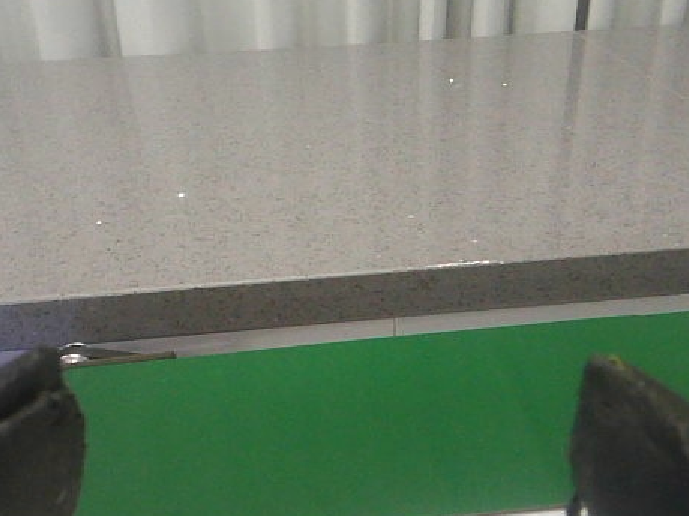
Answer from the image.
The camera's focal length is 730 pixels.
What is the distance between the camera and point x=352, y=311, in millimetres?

approx. 538 mm

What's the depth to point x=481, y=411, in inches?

approx. 17.0 in

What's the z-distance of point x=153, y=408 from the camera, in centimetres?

approx. 44.5 cm

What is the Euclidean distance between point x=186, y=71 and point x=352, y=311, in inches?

approx. 23.1 in

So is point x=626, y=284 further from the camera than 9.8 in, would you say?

yes

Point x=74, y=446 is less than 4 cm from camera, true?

no

